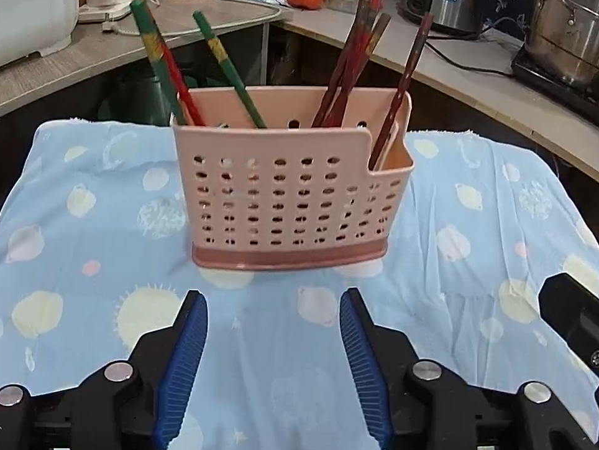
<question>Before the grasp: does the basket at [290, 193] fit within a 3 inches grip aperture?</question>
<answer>no</answer>
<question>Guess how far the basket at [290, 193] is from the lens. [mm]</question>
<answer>~285 millimeters</answer>
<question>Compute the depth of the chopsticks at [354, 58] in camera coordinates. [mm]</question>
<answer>~276 millimeters</answer>
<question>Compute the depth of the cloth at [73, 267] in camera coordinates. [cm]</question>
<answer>~32.6 centimeters</answer>
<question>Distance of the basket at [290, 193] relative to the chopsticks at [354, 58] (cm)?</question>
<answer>~11.5 centimeters</answer>
